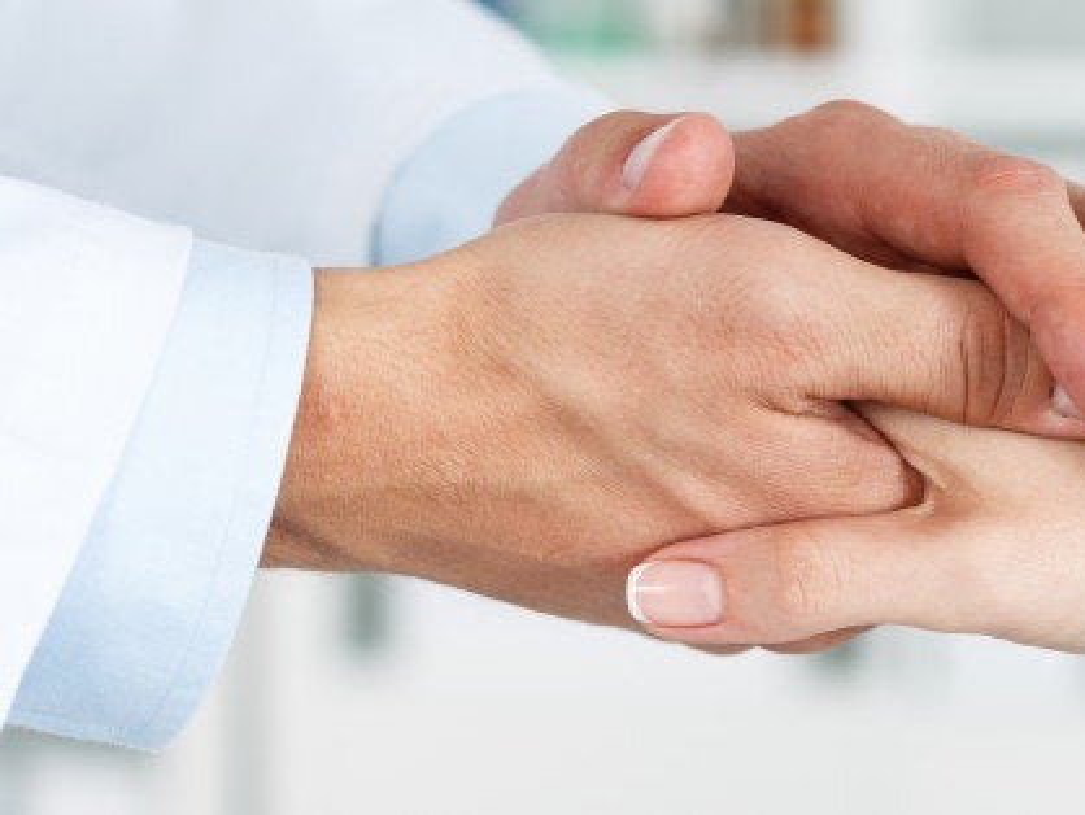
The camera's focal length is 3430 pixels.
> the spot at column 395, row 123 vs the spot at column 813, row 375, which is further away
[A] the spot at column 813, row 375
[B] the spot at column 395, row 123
B
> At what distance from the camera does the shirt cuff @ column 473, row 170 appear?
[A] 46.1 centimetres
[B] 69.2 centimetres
B
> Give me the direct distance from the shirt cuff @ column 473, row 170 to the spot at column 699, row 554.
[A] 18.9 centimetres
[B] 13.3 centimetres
B
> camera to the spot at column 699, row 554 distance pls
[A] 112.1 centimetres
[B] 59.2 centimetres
B
